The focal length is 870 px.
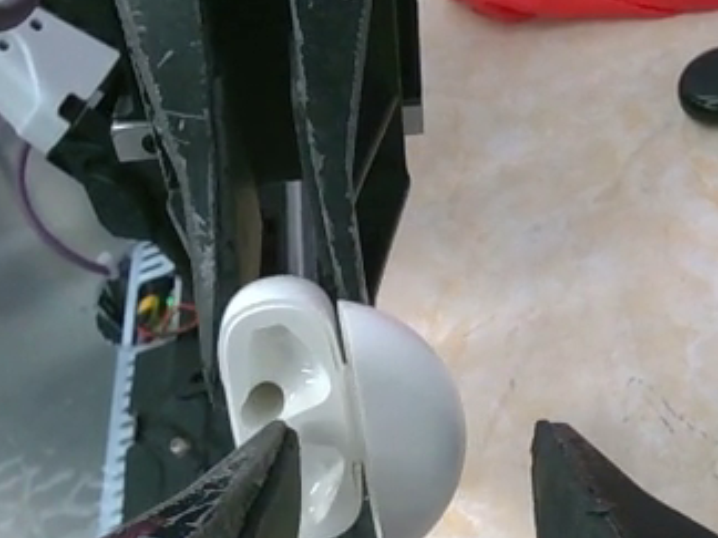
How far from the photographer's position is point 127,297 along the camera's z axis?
1.914 feet

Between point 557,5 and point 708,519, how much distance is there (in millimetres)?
340

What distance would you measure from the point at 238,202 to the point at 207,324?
0.030 m

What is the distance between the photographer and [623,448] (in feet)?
1.236

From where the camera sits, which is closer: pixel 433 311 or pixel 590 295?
pixel 590 295

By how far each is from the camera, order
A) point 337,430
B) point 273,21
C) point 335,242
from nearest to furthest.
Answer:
point 337,430, point 335,242, point 273,21

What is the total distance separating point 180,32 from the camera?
6.81 inches

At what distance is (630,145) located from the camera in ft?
1.563

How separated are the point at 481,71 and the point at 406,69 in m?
0.375

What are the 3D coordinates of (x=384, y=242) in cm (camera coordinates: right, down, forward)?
(0.6, -0.6, 20.4)

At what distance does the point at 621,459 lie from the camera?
0.374m

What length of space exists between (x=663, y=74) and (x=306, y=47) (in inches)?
14.98

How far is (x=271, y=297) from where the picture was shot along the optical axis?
148 mm

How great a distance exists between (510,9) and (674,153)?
166mm

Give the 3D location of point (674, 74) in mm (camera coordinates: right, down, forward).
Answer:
(182, -113, 493)

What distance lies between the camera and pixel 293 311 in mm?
147

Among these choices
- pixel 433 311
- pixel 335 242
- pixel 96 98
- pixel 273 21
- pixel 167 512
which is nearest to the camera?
pixel 167 512

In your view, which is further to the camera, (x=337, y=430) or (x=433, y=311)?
(x=433, y=311)

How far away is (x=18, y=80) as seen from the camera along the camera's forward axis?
422 mm

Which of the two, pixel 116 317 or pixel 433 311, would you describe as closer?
pixel 433 311

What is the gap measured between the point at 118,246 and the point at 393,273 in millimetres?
222

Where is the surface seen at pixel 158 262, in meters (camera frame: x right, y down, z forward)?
(-0.131, -0.004, 0.592)

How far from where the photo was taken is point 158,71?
173 millimetres
